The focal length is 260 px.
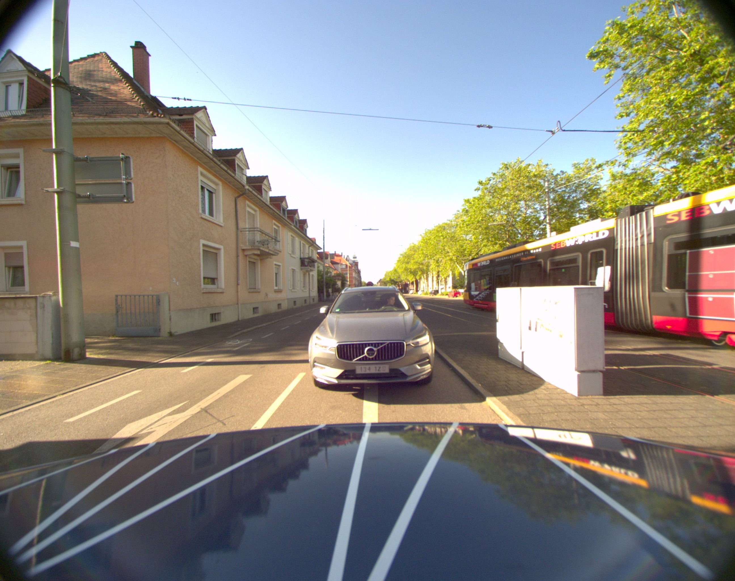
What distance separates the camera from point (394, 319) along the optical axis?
4666 mm

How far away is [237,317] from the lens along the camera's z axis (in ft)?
45.3

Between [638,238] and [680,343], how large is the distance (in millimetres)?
2842

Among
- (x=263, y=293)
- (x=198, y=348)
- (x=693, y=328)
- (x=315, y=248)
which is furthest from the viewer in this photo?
(x=315, y=248)

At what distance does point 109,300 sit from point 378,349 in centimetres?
1111

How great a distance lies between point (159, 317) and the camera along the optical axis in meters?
8.99

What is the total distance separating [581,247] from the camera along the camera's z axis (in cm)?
822

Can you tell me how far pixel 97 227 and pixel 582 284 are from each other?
18633mm

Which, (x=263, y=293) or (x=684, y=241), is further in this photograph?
(x=263, y=293)

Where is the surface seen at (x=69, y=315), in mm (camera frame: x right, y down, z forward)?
(-6774, 497, 5845)

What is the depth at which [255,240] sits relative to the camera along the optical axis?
1664 cm

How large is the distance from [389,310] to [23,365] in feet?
27.3

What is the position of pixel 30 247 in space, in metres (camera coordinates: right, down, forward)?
(-12.10, -1.63, 9.23)

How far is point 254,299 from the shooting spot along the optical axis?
16.0 m

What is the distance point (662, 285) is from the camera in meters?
6.01

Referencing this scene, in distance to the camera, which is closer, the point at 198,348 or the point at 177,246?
the point at 198,348

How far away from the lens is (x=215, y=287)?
1248cm

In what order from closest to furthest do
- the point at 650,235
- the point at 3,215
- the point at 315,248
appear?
the point at 650,235
the point at 3,215
the point at 315,248

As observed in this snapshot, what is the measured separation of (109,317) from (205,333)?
3.00 metres

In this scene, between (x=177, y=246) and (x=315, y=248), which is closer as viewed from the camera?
(x=177, y=246)

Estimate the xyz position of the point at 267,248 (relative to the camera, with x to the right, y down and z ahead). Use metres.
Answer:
(-6.99, -3.09, 17.76)

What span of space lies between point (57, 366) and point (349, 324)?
6963 mm

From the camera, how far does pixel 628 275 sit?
22.1 feet
